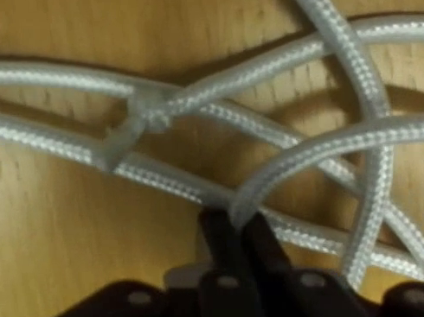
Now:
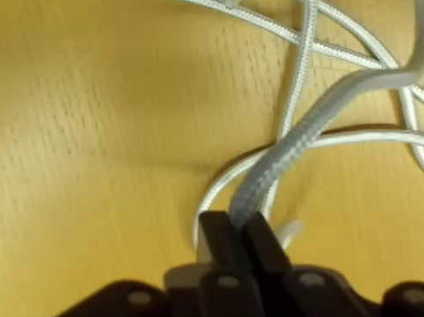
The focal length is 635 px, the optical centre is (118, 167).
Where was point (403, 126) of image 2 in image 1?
out of view
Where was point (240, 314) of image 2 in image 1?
on the gripper
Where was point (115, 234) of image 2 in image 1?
out of view
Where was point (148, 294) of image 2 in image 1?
on the gripper
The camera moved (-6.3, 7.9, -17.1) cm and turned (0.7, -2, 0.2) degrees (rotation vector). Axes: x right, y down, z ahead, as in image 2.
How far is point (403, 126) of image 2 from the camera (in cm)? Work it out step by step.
In image 1: out of view, so can't triangulate
Depth by eye ~ 35.1 cm
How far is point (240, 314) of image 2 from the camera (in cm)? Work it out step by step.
In image 1: it moves with the camera, so can't triangulate
Depth by eye ~ 11.5 cm
